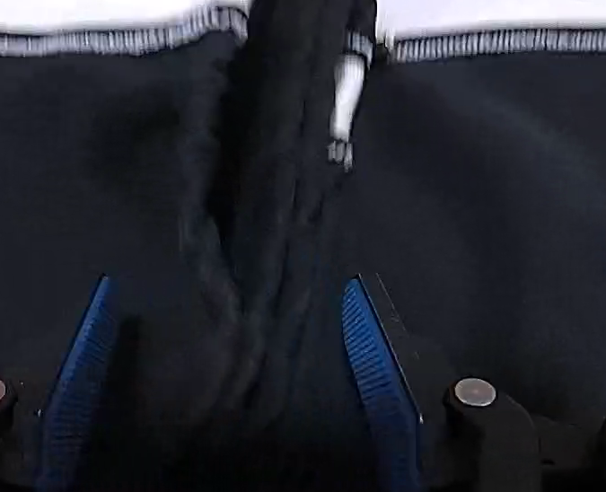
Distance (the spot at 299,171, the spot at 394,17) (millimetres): 62
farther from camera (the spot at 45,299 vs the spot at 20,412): spot at 45,299
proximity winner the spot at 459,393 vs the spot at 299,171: spot at 459,393
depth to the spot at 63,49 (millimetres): 176
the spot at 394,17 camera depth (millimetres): 162
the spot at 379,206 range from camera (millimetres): 147
